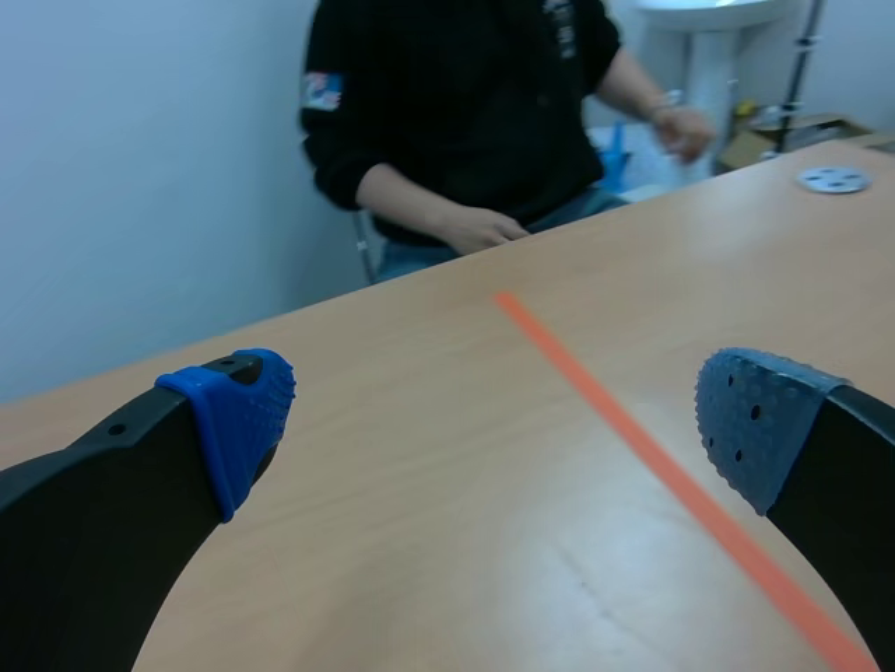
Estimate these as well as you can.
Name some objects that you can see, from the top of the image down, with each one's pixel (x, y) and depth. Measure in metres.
- white pedestal sink: [713, 27], 1.917 m
- black pole: [806, 44], 1.421 m
- cardboard box: [750, 146], 2.071 m
- white perforated disc: [824, 179], 0.703 m
- black pole: [361, 237], 1.107 m
- blue plastic object: [757, 412], 0.094 m
- blue plastic object: [238, 424], 0.098 m

